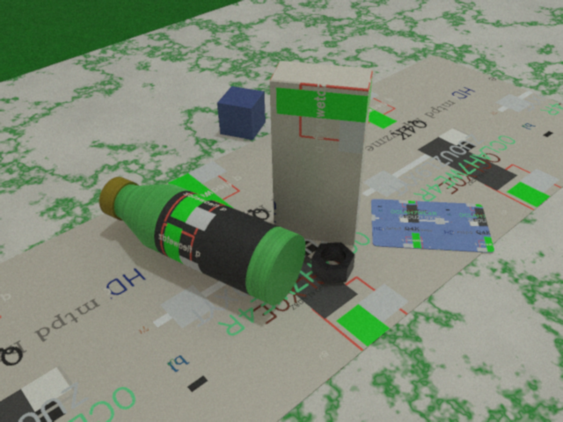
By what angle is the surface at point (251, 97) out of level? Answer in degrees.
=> ~0 degrees
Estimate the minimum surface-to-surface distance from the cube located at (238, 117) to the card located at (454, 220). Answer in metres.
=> ~0.13 m
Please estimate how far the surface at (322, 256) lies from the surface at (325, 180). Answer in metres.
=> ~0.05 m
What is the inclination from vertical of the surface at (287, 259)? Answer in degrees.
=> ~0 degrees
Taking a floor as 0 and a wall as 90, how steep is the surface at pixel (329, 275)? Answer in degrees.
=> ~90 degrees
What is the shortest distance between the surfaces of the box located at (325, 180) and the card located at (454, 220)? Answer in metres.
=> ~0.01 m
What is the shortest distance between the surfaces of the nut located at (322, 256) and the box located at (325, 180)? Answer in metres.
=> ~0.01 m
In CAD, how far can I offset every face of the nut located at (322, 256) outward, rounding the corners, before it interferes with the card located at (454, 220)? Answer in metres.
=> ~0.03 m
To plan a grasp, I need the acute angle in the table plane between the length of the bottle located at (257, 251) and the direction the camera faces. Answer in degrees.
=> ~58 degrees
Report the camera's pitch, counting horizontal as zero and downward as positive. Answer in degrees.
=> ~40 degrees
